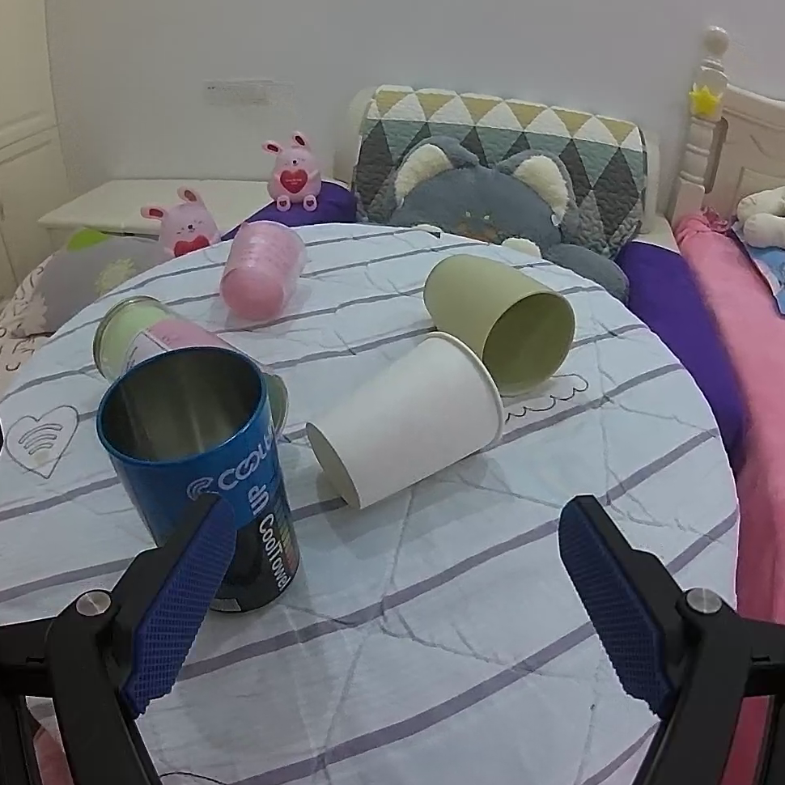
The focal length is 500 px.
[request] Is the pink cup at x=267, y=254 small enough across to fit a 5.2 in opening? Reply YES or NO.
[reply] YES
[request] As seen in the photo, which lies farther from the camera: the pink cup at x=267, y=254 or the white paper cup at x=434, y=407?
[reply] pink cup
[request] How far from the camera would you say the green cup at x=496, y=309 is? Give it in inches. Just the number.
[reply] 11.7
